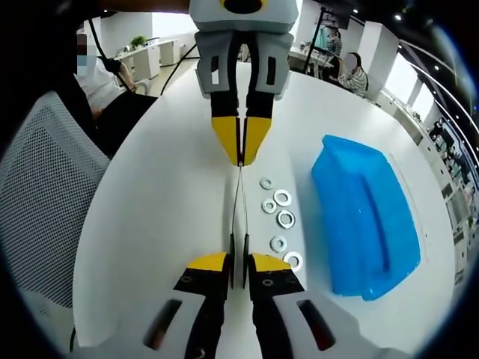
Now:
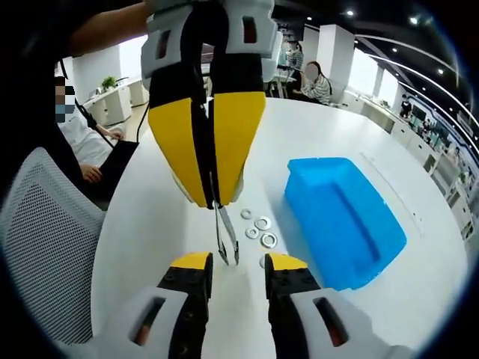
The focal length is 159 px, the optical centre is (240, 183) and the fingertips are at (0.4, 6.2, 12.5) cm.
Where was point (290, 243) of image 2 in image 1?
[307, 227]
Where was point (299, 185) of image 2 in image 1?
[329, 166]
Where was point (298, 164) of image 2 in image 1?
[333, 142]
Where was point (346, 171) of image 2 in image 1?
[378, 166]
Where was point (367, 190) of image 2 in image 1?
[395, 192]
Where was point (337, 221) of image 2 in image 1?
[360, 215]
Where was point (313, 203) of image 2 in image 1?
[340, 188]
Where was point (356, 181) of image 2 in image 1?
[386, 179]
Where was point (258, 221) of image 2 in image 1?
[278, 195]
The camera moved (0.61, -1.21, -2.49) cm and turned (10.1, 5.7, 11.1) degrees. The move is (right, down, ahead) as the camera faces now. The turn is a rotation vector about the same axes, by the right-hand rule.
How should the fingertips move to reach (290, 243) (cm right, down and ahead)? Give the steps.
In image 1: (307, 227)
Lens distortion: too large to triangulate
Depth by eye: about 16.7 cm
Right of the camera: about 5.7 cm
Down from the camera: about 7.0 cm
Offset = (right, down, depth) - fingertips = (5.7, 7.0, 16.7) - (0.4, 6.2, 12.5) = (5.3, 0.8, 4.2) cm
Is that point where the fingertips would close? no
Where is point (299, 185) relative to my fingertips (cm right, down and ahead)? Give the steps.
In image 1: (329, 166)
Lens distortion: too large to triangulate
Depth by eye: about 17.5 cm
Right of the camera: about 6.9 cm
Down from the camera: about 0.3 cm
Offset = (right, down, depth) - fingertips = (6.9, 0.3, 17.5) - (0.4, 6.2, 12.5) = (6.5, -5.9, 5.0) cm
Is that point where the fingertips would close? no
